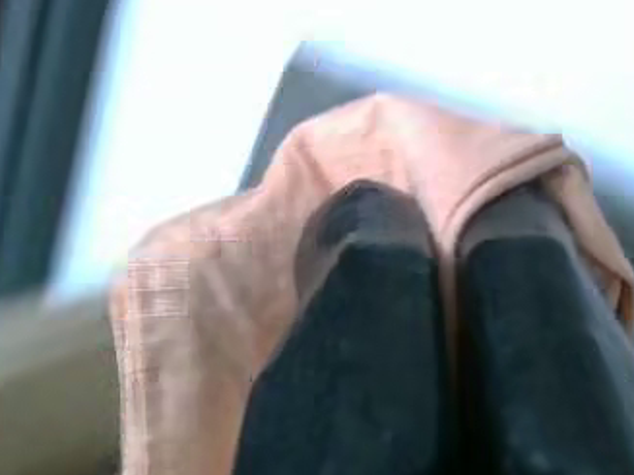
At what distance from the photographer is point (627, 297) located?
9.3 centimetres

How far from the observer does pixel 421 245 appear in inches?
2.87

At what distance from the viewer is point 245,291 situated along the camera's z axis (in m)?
0.107

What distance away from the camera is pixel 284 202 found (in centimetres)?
11.0

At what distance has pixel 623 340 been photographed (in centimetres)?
6.3

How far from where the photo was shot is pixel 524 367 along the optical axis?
0.061m

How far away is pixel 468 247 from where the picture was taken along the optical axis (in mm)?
75

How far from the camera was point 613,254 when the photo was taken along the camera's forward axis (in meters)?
0.090

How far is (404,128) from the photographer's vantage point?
0.334 feet

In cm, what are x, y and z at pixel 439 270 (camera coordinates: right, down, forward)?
(1.2, 0.3, 7.5)

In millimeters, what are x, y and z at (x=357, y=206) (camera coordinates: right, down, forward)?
(4, -3, 82)

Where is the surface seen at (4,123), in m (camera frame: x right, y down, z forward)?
(-0.312, -0.116, 0.802)

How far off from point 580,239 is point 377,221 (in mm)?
23
